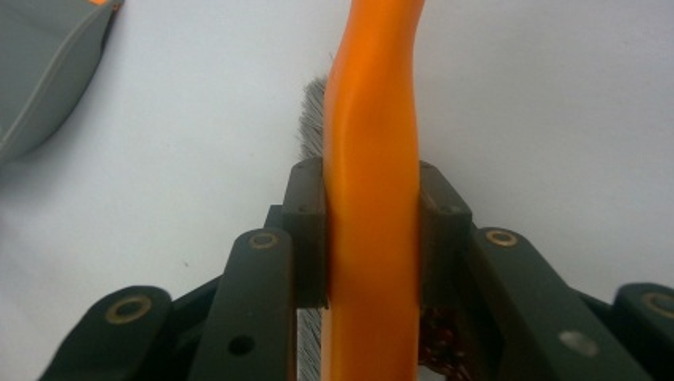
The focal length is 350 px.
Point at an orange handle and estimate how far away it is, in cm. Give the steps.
Location: (371, 159)
Edges: (327, 189), (419, 191)
Size in the image = √((419 − 327)² + (191 − 189)²) = 92 px
Actual size ≈ 2.2 cm
Distance from the camera = focal length × actual size / size in the image = 350 × 2.2 / 92 = 8.4 cm
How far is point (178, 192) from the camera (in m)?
0.174
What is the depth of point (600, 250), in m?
0.111
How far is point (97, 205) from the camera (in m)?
0.196
